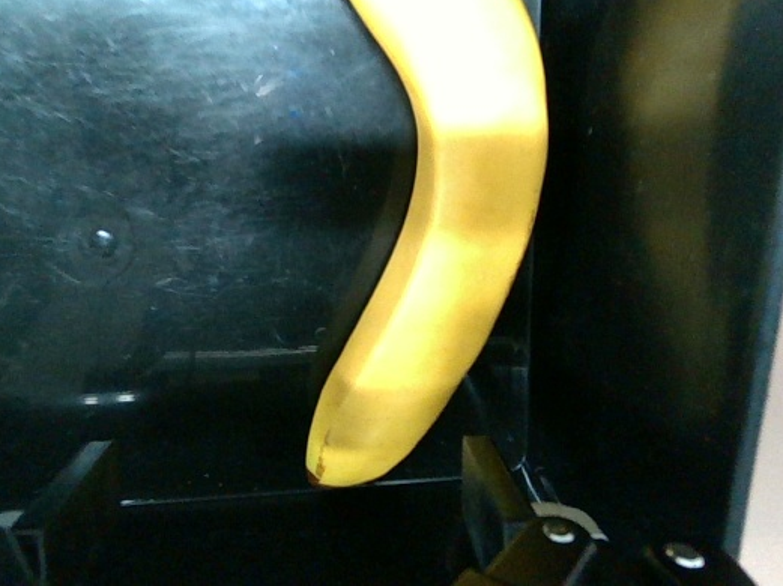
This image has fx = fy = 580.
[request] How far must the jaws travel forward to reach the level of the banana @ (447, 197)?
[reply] Approximately 1.1 centimetres
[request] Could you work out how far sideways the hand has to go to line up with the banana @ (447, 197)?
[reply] 4.4 centimetres to the right
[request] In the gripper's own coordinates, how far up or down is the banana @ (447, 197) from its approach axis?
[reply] 7.1 centimetres up
